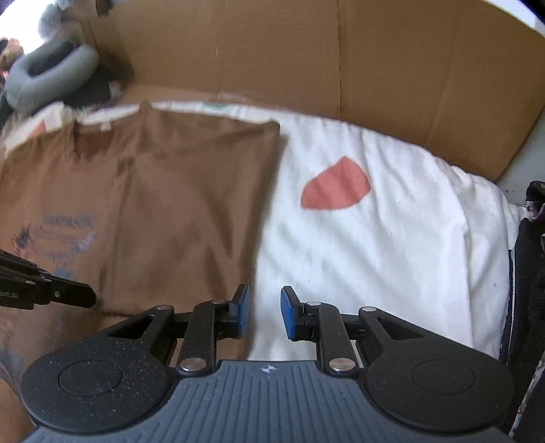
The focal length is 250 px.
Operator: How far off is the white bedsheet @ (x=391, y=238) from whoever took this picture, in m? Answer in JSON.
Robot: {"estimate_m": 0.196}
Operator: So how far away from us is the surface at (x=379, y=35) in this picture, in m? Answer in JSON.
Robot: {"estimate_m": 0.180}
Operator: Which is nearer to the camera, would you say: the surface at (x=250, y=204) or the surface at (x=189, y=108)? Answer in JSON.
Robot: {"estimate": "surface at (x=250, y=204)"}
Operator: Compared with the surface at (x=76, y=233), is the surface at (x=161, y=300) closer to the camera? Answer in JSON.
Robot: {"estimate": true}
